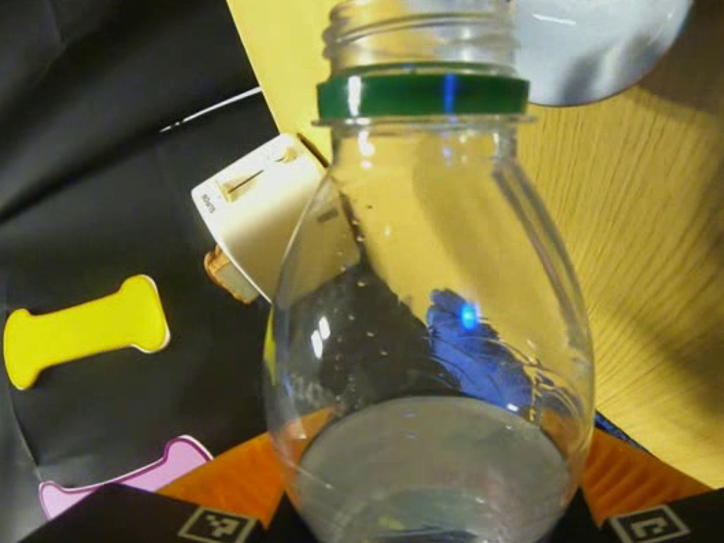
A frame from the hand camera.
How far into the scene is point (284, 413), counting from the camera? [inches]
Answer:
Around 3.3 inches.
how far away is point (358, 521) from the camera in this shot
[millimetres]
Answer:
Around 75 millimetres.
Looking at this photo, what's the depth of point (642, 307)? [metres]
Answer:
Around 0.207 metres.
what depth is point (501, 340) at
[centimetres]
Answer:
Around 7.0 centimetres.
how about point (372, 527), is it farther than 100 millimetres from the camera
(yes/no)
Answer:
No.
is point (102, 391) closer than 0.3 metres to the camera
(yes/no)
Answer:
No.
